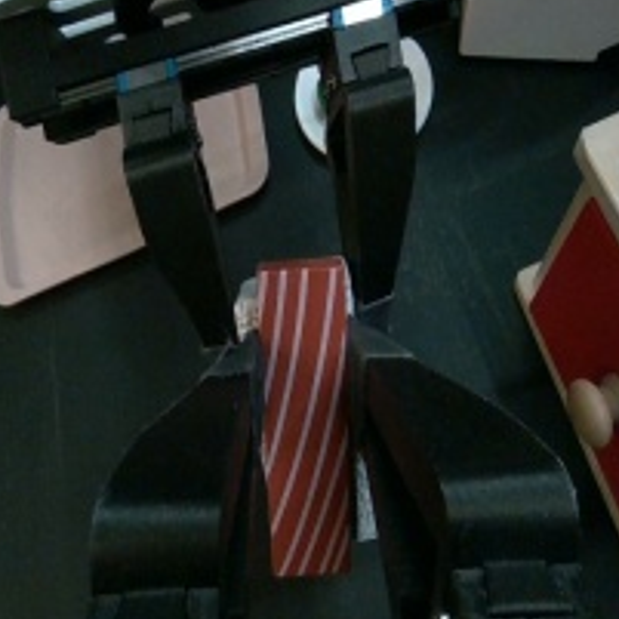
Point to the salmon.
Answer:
[303,454]

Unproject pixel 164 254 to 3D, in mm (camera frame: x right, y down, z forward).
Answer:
(-40, -11, 130)

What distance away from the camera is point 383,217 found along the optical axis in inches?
5.58

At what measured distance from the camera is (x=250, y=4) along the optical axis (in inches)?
4.67

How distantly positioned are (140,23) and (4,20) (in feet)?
0.105

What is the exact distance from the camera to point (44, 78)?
0.114 meters

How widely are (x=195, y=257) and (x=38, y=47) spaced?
55mm

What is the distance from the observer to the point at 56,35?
115 millimetres

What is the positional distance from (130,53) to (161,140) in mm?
17

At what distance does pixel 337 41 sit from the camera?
0.125m

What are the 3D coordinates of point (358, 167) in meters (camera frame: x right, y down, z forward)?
(0.013, -0.029, 0.133)

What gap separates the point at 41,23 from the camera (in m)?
0.112

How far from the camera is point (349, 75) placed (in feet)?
0.412

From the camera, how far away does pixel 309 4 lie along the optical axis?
12.1cm
